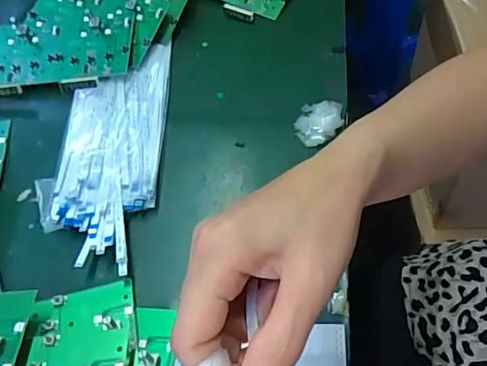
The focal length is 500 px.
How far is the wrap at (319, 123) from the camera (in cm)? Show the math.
Endpoints: (294, 123), (344, 123)
True span ≈ 4.5 cm
Span in pixels = 344 - 294 = 50 px
Distance = focal length * true span / span in pixels = 500 * 4.5 / 50 = 45.0 cm
